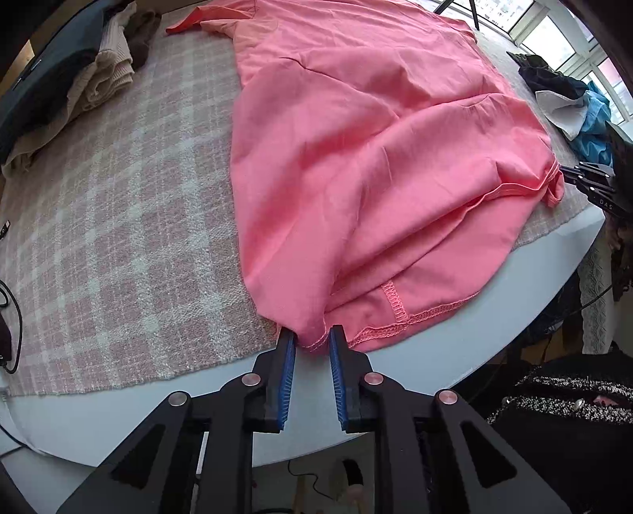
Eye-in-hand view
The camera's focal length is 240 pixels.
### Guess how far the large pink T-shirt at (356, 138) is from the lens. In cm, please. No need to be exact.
The camera is 16 cm from the large pink T-shirt at (356, 138).

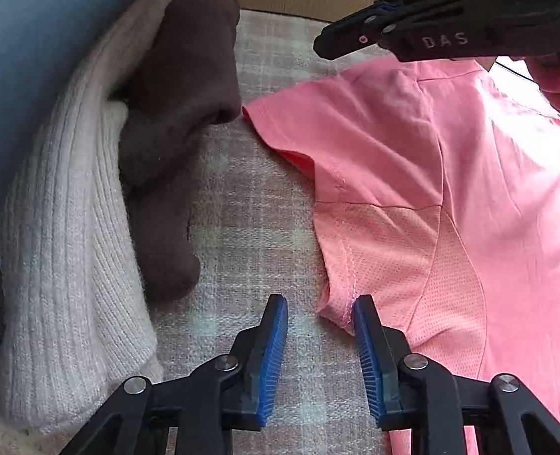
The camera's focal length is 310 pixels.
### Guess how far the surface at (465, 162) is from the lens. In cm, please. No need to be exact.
The camera is 17 cm from the surface at (465, 162).

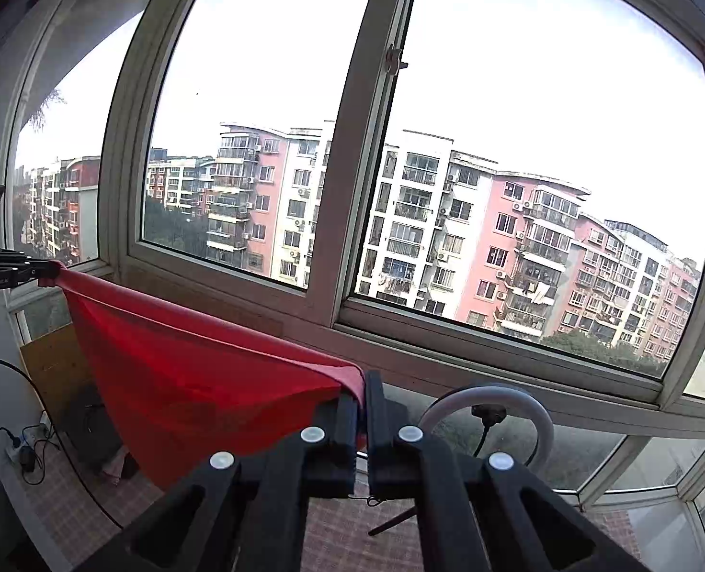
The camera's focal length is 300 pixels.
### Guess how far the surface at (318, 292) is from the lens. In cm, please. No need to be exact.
The camera is 54 cm from the surface at (318, 292).

